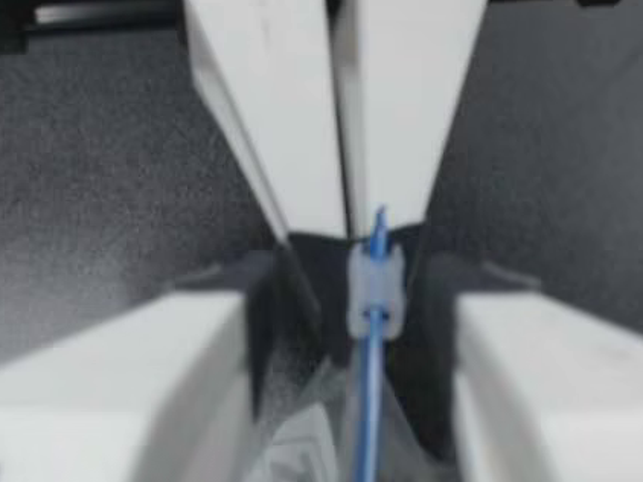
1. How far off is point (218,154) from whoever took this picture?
12.2 in
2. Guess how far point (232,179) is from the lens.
12.0 in
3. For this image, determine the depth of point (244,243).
11.6 in
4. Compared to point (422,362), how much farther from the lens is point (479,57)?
1.8 in
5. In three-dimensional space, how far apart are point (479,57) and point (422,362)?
4.4 in
